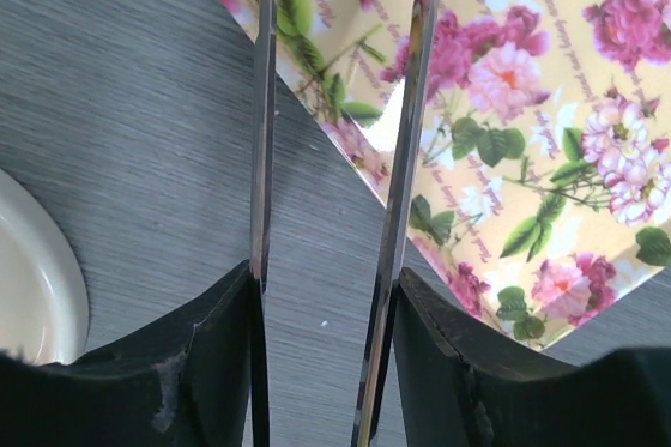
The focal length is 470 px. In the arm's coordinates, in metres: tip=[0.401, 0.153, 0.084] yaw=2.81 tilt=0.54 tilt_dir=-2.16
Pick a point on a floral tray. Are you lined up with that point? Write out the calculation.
Floral tray: at (564, 186)
Spot straight below the gripper: (305, 208)
Error right in the image ≈ 0.125 m
Error up in the image ≈ 0.007 m
Image right, in the arm's axes = (cos(yaw), sin(yaw)) = (cos(2.81), sin(2.81)) = (-0.946, 0.326)
Image up, in the arm's axes = (-sin(yaw), cos(yaw)) = (-0.326, -0.946)
Move = error right × image right + error up × image up = 0.125 × (-0.946, 0.326) + 0.007 × (-0.326, -0.946) = (-0.121, 0.034) m
New position = tip + move = (0.401, 0.153) + (-0.121, 0.034) = (0.280, 0.187) m
Distance to move = √((-0.121)² + 0.034²) = 0.126 m
Lined up (within 0.02 m)? 0.126 ≥ 0.02, so no
